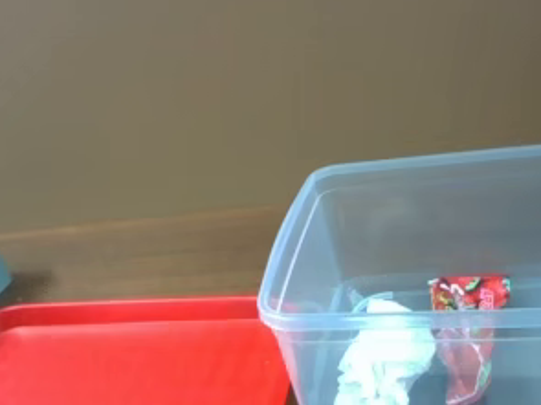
Which lies at a shorter distance from the camera: the point at (305, 242) or the point at (54, 330)?
=> The point at (305, 242)
Distance from camera to the point at (230, 242): does it exceed 13 inches?
=> Yes
What's the additional depth of the point at (109, 120) compared with the point at (244, 284)? No need to be exact.
=> 5 inches
Quick one: depth of the point at (231, 308)? No need to be exact.
=> 18 inches
Straight-line distance, the point at (109, 120) to the point at (54, 330)? No need to be exact.
=> 10 inches
Tell me the distance between the camera and the point at (257, 6). No need to be exact.
=> 22 inches
How far from the point at (305, 242) is the point at (231, 308)? No need to be exact.
=> 5 inches
